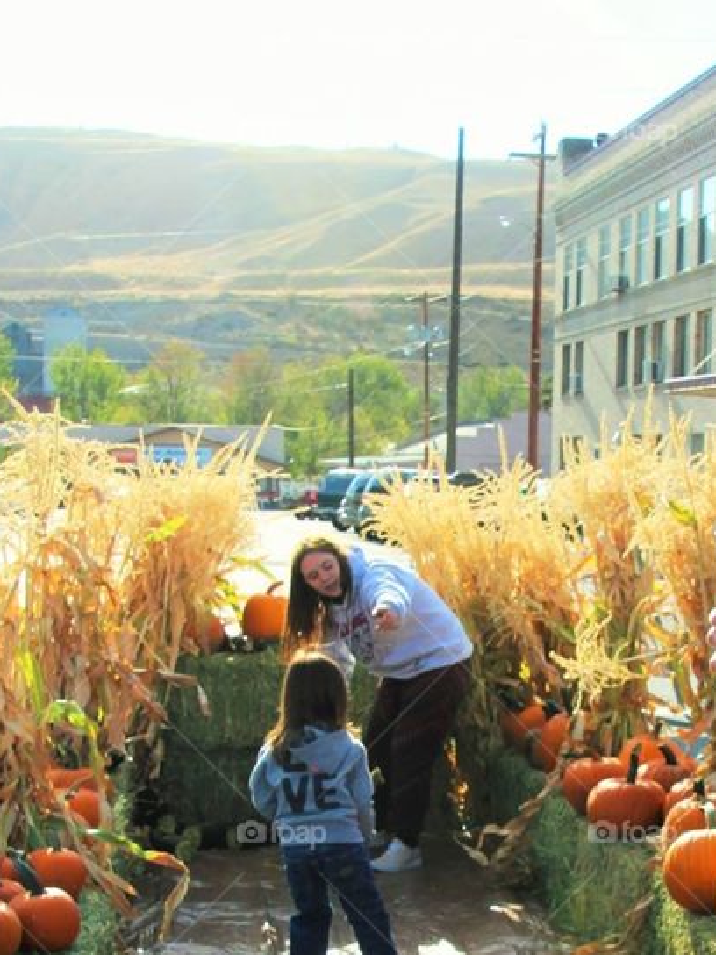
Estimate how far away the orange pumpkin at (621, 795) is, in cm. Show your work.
Edges: (596, 834), (662, 785)
True size ~ 29.9 cm
Size in pixels = sqrt((662 - 596)**2 + (834 - 785)**2) = 82 px
Focal length ~ 1720 px
Distance from the camera = focal length * true size / size in pixels = 1720 * 29.9 / 82 = 627.2 cm
